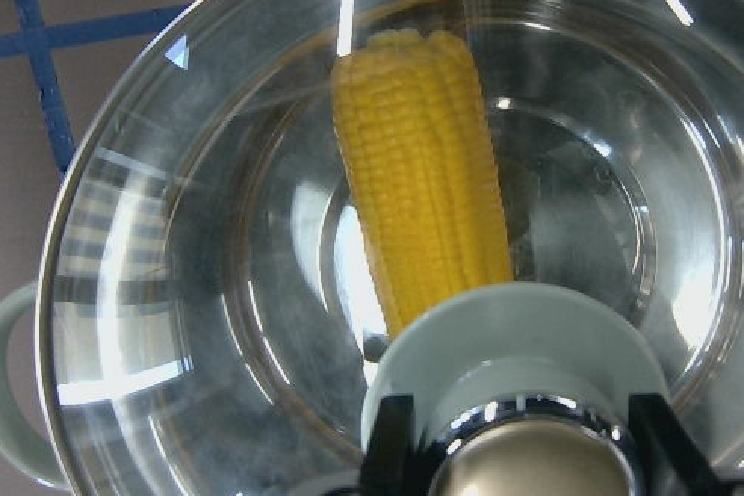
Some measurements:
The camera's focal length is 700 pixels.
Fingertips: closer than 4cm to the gold knob? Format: JSON
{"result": true}
